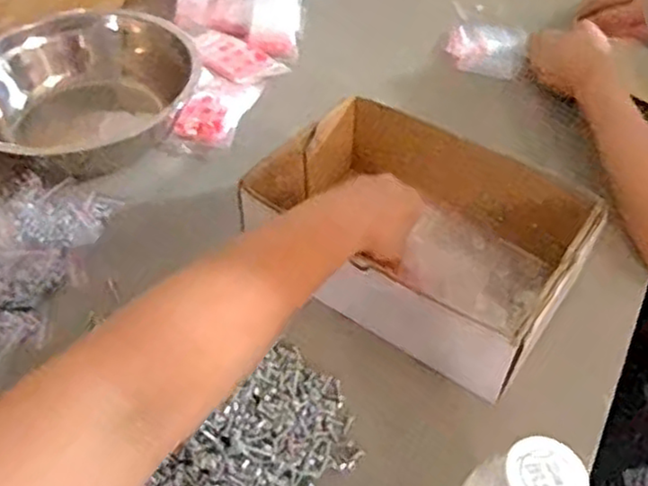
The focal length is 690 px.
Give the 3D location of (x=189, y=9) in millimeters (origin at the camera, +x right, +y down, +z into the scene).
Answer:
(-179, -311, 902)

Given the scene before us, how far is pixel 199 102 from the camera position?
0.750 m

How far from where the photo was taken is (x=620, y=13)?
79.2 centimetres

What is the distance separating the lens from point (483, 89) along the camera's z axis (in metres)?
0.836

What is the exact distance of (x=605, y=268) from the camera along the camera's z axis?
0.595 metres

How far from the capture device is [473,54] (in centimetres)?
85.1

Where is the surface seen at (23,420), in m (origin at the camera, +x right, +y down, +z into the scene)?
(-0.133, 0.078, 0.310)

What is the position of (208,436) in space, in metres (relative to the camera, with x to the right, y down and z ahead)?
(-0.079, 0.131, 0.477)

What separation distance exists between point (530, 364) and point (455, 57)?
0.447 meters

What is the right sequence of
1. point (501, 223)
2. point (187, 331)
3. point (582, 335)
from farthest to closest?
point (501, 223) > point (582, 335) > point (187, 331)

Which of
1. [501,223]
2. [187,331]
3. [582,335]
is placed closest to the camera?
[187,331]

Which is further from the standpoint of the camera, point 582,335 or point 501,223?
point 501,223

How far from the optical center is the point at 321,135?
2.060 ft

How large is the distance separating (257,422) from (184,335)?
0.146 metres

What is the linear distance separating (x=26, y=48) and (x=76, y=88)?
83 millimetres

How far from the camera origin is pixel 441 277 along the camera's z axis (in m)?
0.621

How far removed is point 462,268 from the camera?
0.619 meters

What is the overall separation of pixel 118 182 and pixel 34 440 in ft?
1.357

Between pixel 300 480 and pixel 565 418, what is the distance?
0.203m

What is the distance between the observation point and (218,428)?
0.480 metres

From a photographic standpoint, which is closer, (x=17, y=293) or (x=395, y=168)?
(x=17, y=293)

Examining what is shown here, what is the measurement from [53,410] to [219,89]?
522 millimetres
